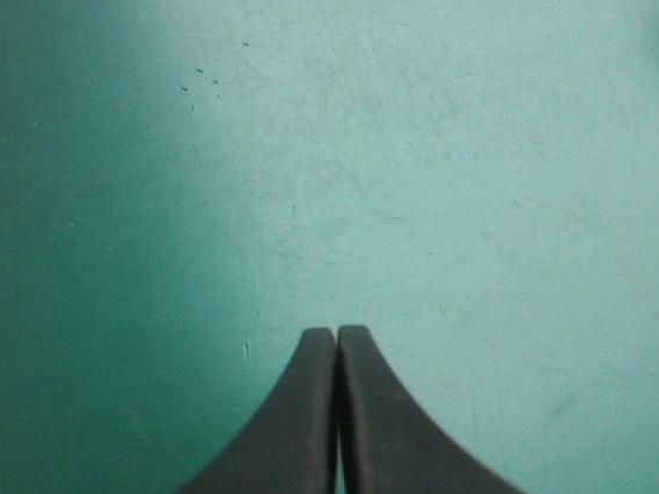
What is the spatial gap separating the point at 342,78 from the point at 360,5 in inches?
1.89

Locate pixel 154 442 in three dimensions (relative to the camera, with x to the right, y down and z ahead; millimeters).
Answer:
(-74, 83, 253)

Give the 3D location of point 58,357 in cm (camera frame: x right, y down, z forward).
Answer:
(-11.9, 4.8, 26.0)

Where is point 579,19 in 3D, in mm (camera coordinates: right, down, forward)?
(141, -129, 324)

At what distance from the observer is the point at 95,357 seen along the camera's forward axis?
26.1 centimetres

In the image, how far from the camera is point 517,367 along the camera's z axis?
26.9 centimetres

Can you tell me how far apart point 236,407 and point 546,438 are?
13.6 centimetres

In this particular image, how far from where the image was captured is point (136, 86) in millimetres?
299

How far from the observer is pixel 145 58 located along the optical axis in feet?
0.998

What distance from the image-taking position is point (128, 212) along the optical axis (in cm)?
28.0

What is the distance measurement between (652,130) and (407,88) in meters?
0.131

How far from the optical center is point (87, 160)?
11.28 inches

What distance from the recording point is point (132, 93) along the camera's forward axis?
298mm

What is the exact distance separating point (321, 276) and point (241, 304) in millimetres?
39

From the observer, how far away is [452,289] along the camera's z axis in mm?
278

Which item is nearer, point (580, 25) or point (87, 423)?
point (87, 423)

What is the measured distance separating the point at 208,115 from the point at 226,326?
110mm

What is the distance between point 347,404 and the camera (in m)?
0.093

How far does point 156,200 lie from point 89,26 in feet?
0.353
